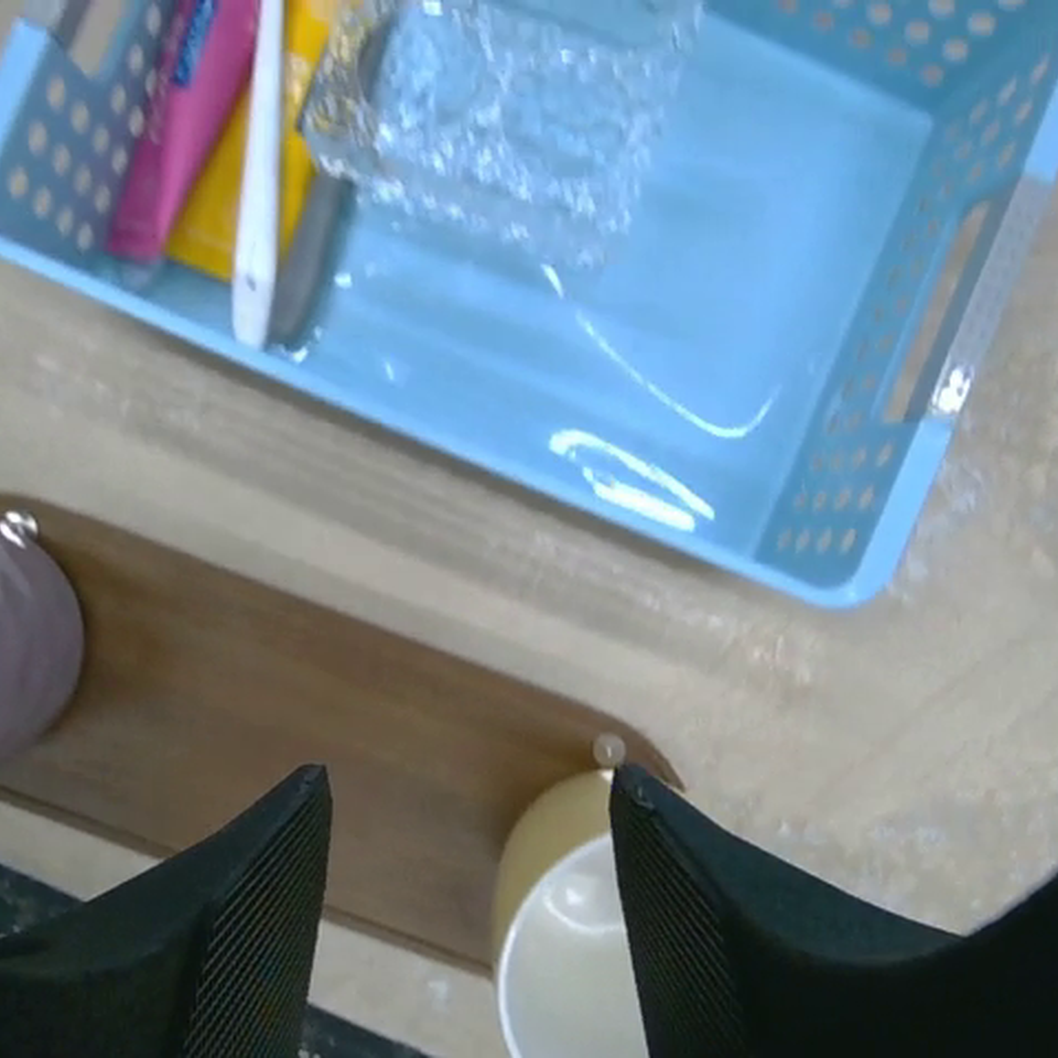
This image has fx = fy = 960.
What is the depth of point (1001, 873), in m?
0.370
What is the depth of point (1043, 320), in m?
0.372
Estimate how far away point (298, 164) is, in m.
0.341
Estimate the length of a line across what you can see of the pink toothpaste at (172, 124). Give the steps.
Actual span ≈ 2.8 cm
Opposite edges: (145, 116), (219, 138)
Apparent span = sqrt((219 - 145)^2 + (138 - 116)^2) = 77 px
